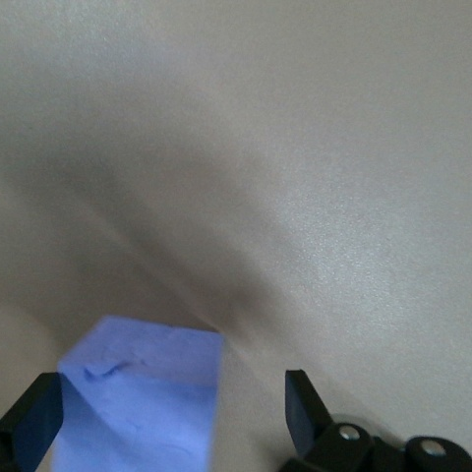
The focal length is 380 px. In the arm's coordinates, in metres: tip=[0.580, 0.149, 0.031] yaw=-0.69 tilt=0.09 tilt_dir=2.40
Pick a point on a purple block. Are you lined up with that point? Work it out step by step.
Purple block: at (143, 393)
Going straight down, the gripper lands at: (174, 376)
Error right in the image ≈ -0.006 m
Error up in the image ≈ 0.008 m (as if seen from straight overhead; perspective puts the point's pixel below the landing spot)
Image right, in the arm's axes = (cos(yaw), sin(yaw)) = (cos(-0.69), sin(-0.69)) = (0.771, -0.637)
Image up, in the arm's axes = (-sin(yaw), cos(yaw)) = (0.637, 0.771)
Move = error right * image right + error up * image up = -0.006 * (0.771, -0.637) + 0.008 * (0.637, 0.771) = (0.000, 0.010) m
Target = tip + move = (0.580, 0.149) + (0.000, 0.010) = (0.580, 0.159) m
Distance to move = sqrt(0.000^2 + 0.010^2) = 0.010 m
Lined up (within 0.02 m)? 0.010 < 0.02, so yes
